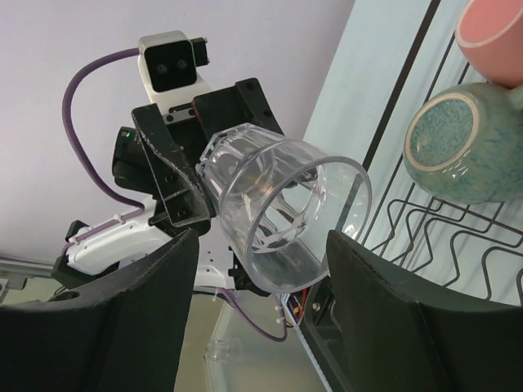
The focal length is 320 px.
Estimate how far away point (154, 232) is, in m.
0.41
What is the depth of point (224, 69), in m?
0.73
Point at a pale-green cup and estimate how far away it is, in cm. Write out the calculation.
Pixel: (466, 151)
Edge pixels: (462, 84), (462, 202)
Size in the image = 202 - 84 = 118 px
Physical size: about 10.1 cm
Depth = focal length * physical size / size in the image = 320 * 10.1 / 118 = 27.4 cm
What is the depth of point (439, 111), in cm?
28.4
